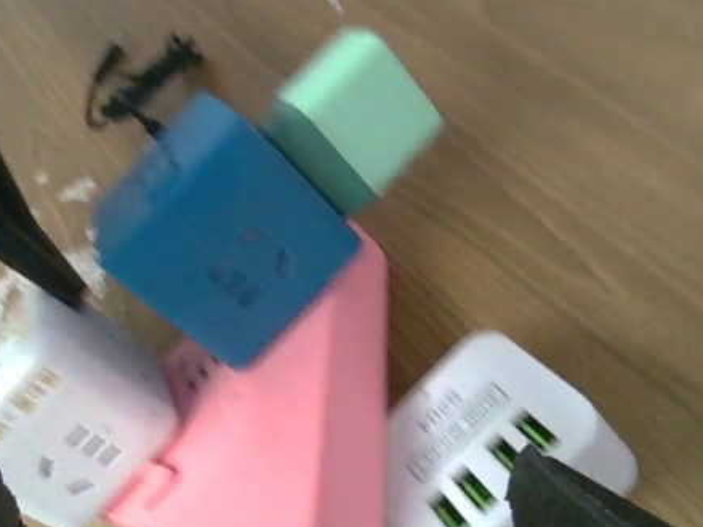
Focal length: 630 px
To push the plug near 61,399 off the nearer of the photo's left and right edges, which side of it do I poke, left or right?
right
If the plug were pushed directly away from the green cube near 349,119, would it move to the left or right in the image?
left
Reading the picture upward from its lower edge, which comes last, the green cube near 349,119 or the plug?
the green cube
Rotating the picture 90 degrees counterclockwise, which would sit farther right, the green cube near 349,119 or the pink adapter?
the pink adapter
